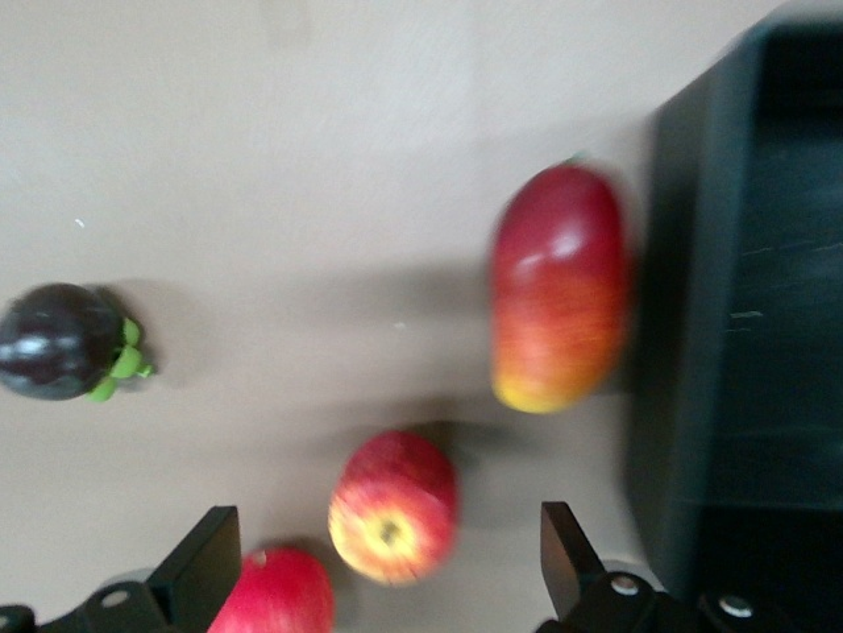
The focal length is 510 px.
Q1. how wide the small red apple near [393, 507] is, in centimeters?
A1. 6.5 centimeters

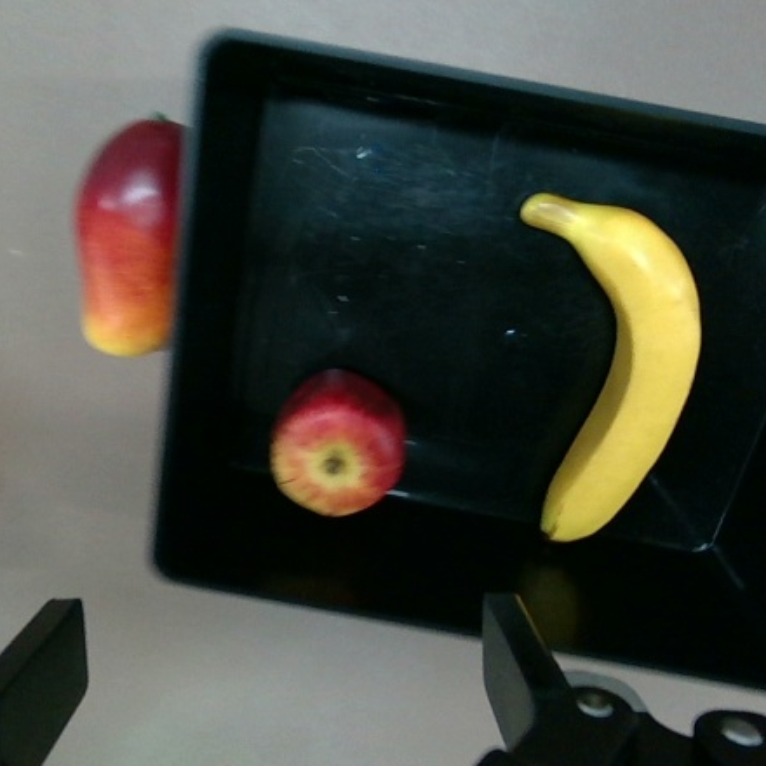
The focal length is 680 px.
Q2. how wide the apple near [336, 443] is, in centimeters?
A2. 6.9 centimeters

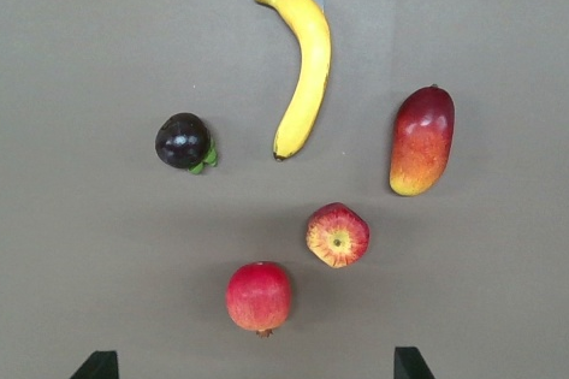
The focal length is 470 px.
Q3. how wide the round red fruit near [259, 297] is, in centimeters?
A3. 7.5 centimeters

